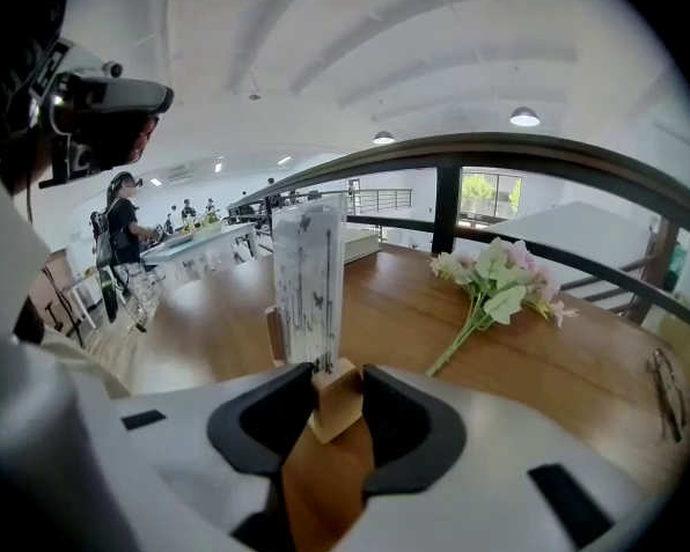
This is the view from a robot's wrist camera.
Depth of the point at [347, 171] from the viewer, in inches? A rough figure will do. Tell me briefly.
The point at [347, 171] sits 23 inches from the camera.

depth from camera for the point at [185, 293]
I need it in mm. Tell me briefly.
The z-distance from the camera to the point at [185, 293] is 326 millimetres.

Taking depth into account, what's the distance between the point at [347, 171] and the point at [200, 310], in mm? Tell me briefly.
Going straight from the point at [347, 171] to the point at [200, 310] covers 618 millimetres.

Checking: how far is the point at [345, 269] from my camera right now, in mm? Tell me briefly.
The point at [345, 269] appears at a camera distance of 362 millimetres.

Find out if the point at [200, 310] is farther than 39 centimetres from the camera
Nope

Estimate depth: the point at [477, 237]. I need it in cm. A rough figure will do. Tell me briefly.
The z-distance from the camera to the point at [477, 237] is 37 centimetres.

